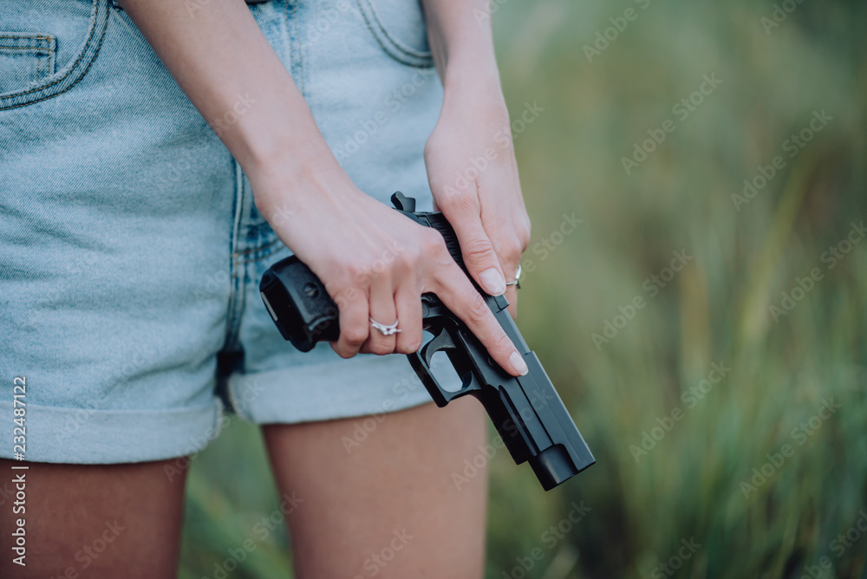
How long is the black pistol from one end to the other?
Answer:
Approx. 205 mm
